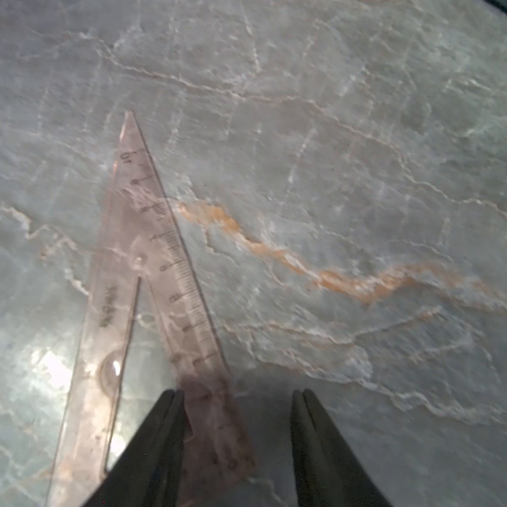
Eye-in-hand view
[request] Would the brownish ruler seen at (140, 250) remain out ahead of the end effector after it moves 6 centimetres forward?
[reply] No
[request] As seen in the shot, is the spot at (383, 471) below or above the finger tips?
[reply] The spot at (383, 471) appears below the finger tips in the shot.
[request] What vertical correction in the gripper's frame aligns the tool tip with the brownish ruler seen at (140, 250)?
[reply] You'd move 3.7 centimetres up.
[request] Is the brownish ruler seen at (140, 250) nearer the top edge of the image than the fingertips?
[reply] Yes.
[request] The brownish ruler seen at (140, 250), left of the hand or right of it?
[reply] Hmm, left.
